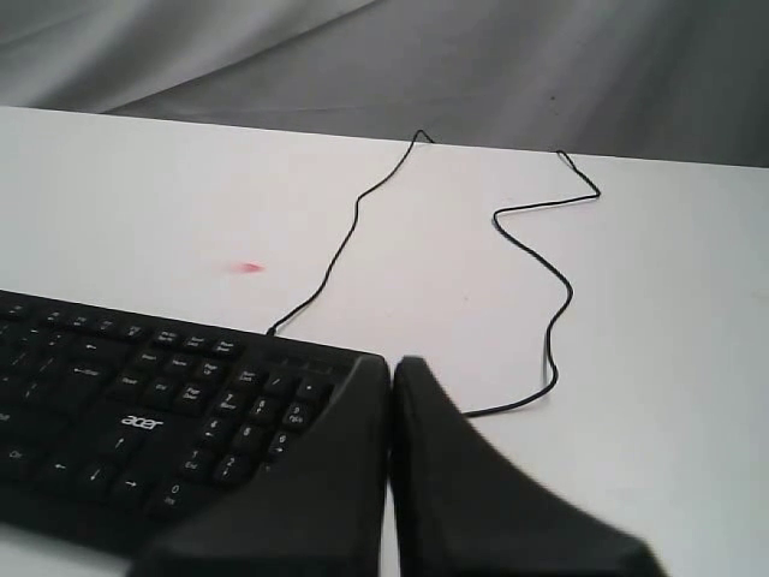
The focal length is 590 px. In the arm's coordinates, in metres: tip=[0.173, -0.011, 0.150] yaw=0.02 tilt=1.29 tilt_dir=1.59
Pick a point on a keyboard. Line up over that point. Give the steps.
Keyboard: at (158, 403)
Going straight down, the gripper lands: below the picture
Error right in the picture ≈ -0.122 m
Error up in the picture ≈ 0.137 m
Picture right, in the arm's axes = (cos(yaw), sin(yaw)) = (cos(0.02), sin(0.02)) = (1.000, 0.020)
Picture up, in the arm's axes = (-sin(yaw), cos(yaw)) = (-0.020, 1.000)
Move = error right * picture right + error up * picture up = -0.122 * (1.000, 0.020) + 0.137 * (-0.020, 1.000) = (-0.125, 0.135) m
New position = tip + move = (0.173, -0.011) + (-0.125, 0.135) = (0.048, 0.124) m
Distance to move = sqrt((-0.125)^2 + 0.135^2) = 0.184 m
Lined up to begin with (within 0.02 m)? 0.184 >= 0.02, so no
